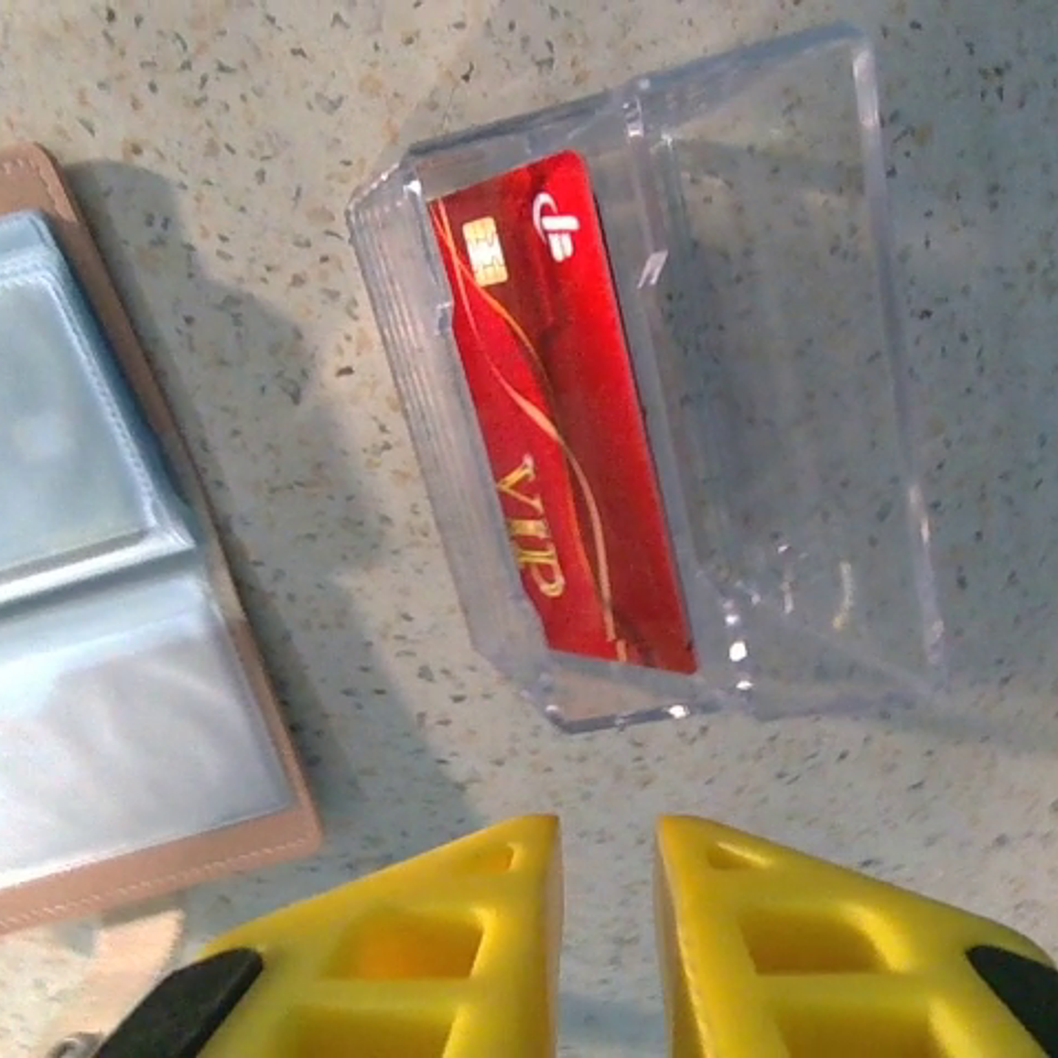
### Give the true size of the red credit card along its longest axis. Roughly is fine.
Best guess, 9 cm.

### what depth is the red credit card at
Roughly is fine.
It's about 15 cm away.

